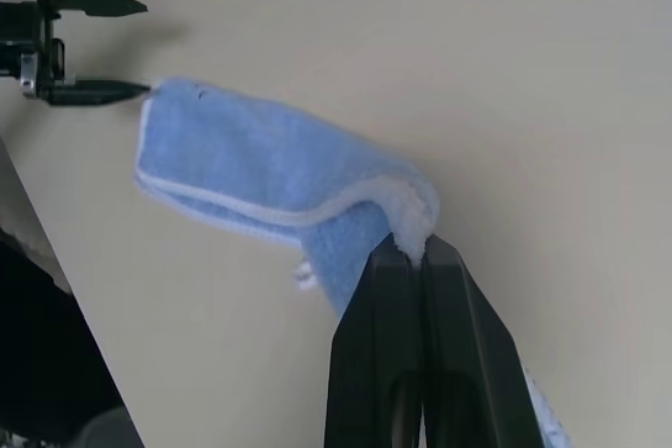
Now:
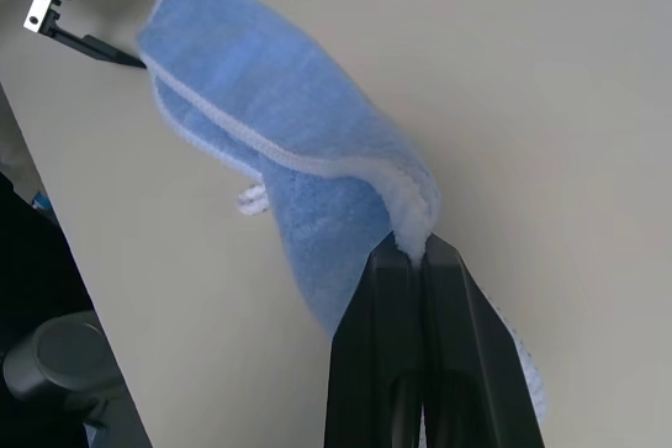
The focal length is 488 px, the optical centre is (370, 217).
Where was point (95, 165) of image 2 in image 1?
[116, 274]
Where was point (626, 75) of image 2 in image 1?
[610, 131]
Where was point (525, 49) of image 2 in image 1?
[507, 116]
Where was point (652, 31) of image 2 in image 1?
[629, 83]
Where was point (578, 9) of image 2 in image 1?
[553, 70]
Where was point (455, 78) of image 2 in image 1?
[443, 152]
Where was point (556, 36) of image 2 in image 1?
[535, 99]
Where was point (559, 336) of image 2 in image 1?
[579, 408]
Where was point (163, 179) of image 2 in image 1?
[179, 281]
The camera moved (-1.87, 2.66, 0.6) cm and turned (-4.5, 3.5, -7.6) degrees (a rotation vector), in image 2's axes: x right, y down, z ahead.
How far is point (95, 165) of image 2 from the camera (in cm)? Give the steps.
In image 1: (116, 274)
Lens distortion: small
Corrected for the turn = (116, 274) rotated by (4.5, -3.5, 7.6) degrees = (75, 200)
Disparity in y = 200 - 165 = 35 px
Pixels from centre = 200 - 217 = -17 px
Depth = (focal length · move down - pixels from centre · move ahead) / disparity = (488 · 2.66 - (-17) · 0.6) / 35 = (1298.08 - (-10.2)) / 35 = 1308.28 / 35 = 37.4 cm
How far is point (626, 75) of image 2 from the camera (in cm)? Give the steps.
In image 1: (610, 131)
Lens distortion: small
Corrected for the turn = (610, 131) rotated by (4.5, -3.5, 7.6) degrees = (589, 124)
Disparity in y = 124 - 75 = 49 px
Pixels from centre = 124 - 217 = -93 px
Depth = (focal length · move down - pixels from centre · move ahead) / disparity = (488 · 2.66 - (-93) · 0.6) / 49 = (1298.08 - (-55.8)) / 49 = 1353.88 / 49 = 27.6 cm
